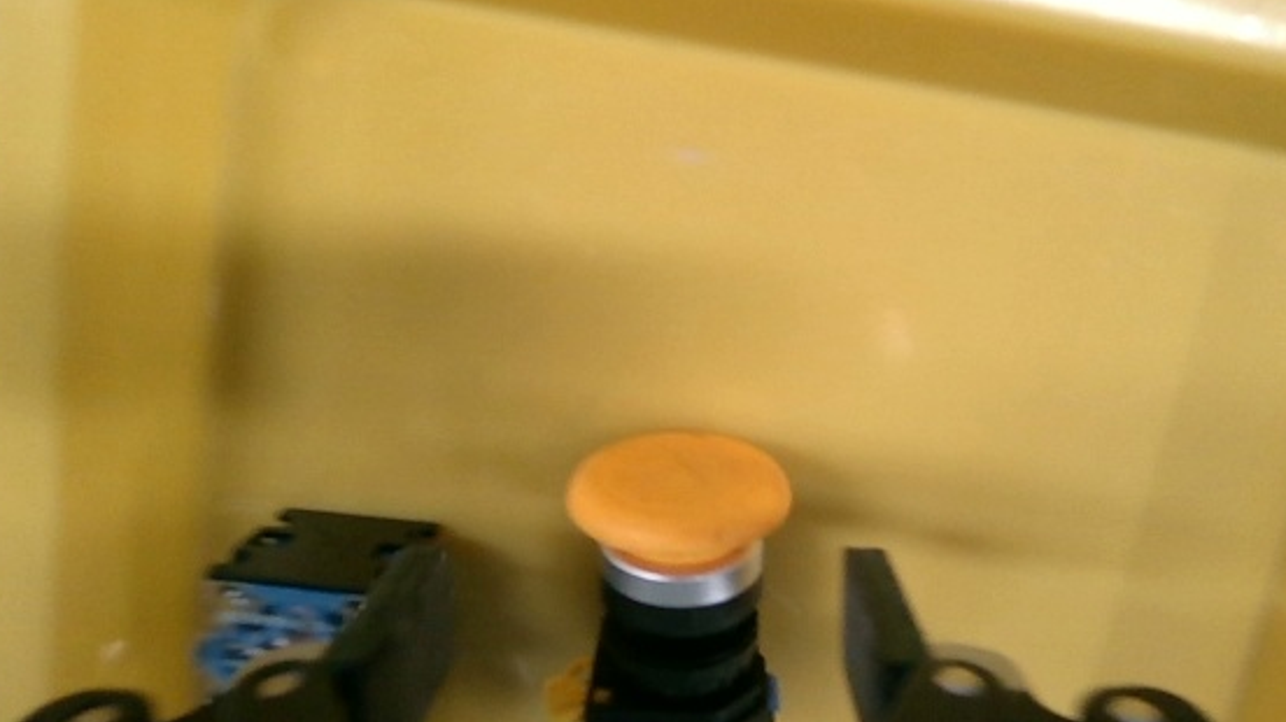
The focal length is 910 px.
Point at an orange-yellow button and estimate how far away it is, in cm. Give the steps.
Position in the image: (674, 499)
Opposite edges: (567, 501), (790, 501)
Size in pixels = 790 - 567 = 223 px
Real size: about 3.8 cm
Distance = focal length * real size / size in pixels = 910 * 3.8 / 223 = 15.5 cm
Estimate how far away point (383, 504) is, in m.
0.185
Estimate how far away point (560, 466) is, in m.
0.182
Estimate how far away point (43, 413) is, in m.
0.149
